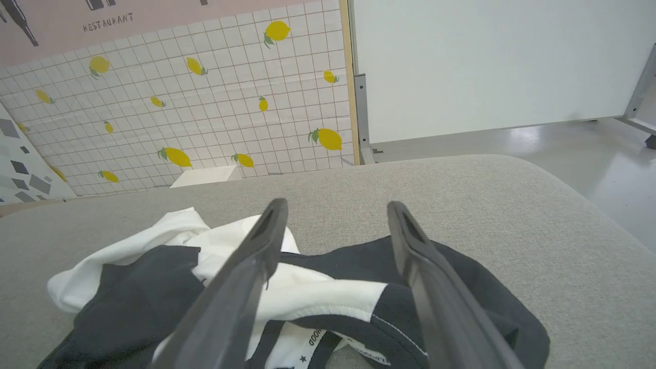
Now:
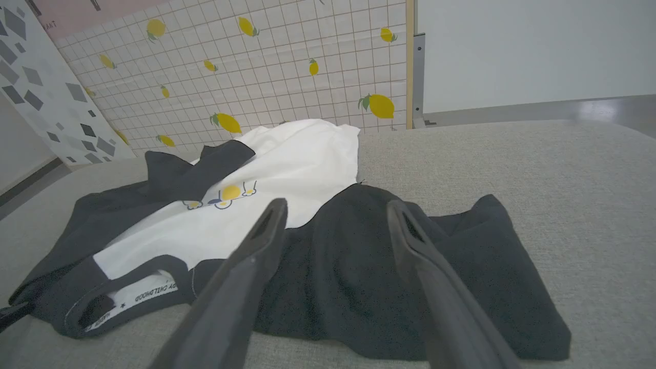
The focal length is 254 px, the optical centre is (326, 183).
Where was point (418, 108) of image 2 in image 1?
[365, 139]
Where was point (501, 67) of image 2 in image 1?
[433, 102]
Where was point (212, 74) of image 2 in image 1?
[160, 110]
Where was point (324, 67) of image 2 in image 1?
[273, 104]
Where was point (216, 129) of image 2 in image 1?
[164, 164]
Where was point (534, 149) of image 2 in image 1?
[442, 186]
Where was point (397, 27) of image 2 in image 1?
[338, 70]
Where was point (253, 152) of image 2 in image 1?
moved
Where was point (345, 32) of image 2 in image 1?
[291, 73]
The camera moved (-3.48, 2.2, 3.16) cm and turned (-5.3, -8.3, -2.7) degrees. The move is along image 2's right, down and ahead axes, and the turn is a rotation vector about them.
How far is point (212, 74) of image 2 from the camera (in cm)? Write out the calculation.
In image 1: (160, 110)
Lens distortion: small
Corrected for the turn = (160, 110) rotated by (5.3, 8.3, 2.7) degrees = (208, 84)
Shift in y = 84 - 74 = 10 px
Pixels from centre = 84 - 183 = -99 px
Depth = (focal length × move down - pixels from centre × move ahead) / shift = (254 × 2.2 - (-99) × 3.16) / 10 = (558.8 - (-312.84)) / 10 = 871.64 / 10 = 87.2 cm
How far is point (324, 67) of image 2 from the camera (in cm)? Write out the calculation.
In image 1: (273, 104)
Lens distortion: small
Corrected for the turn = (273, 104) rotated by (5.3, 8.3, 2.7) degrees = (314, 78)
Shift in y = 78 - 67 = 11 px
Pixels from centre = 78 - 183 = -105 px
Depth = (focal length × move down - pixels from centre × move ahead) / shift = (254 × 2.2 - (-105) × 3.16) / 11 = (558.8 - (-331.8)) / 11 = 890.6 / 11 = 81.0 cm
